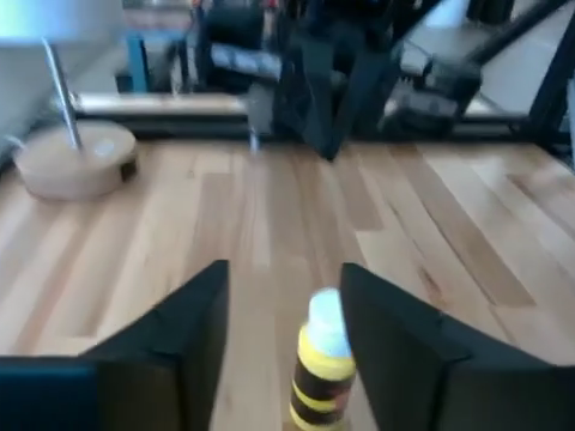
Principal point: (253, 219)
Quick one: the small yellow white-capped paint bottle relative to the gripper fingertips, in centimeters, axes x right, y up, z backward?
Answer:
[2.7, -6.3, -9.0]
